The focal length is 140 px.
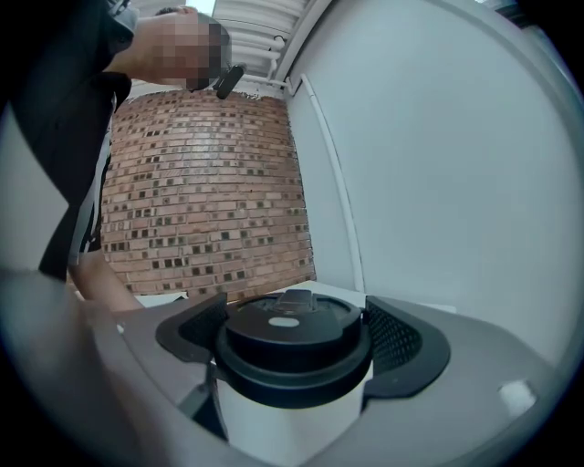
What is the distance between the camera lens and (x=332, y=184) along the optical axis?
73.8 cm

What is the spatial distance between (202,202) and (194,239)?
0.732ft

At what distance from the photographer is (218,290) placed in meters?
0.694

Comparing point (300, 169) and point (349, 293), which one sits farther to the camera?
point (300, 169)

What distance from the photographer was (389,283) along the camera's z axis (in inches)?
19.20

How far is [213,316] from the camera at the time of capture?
76mm

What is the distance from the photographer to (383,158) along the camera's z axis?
1.487ft

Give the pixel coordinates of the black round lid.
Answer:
[289, 324]

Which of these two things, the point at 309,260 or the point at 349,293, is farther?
the point at 309,260

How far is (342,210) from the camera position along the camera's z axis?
2.196 ft

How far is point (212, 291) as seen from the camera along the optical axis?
67.9cm

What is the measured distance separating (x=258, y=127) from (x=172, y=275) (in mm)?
1198

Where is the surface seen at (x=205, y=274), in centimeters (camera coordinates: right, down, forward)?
(-51.0, 24.8, 67.8)

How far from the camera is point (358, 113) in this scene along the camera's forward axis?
1.640ft

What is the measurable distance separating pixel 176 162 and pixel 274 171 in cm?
66.3

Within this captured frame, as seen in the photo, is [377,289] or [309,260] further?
[309,260]

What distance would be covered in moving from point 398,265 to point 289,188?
2.683ft

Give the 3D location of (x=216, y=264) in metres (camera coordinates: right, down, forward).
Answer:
(-0.454, 0.194, 0.713)
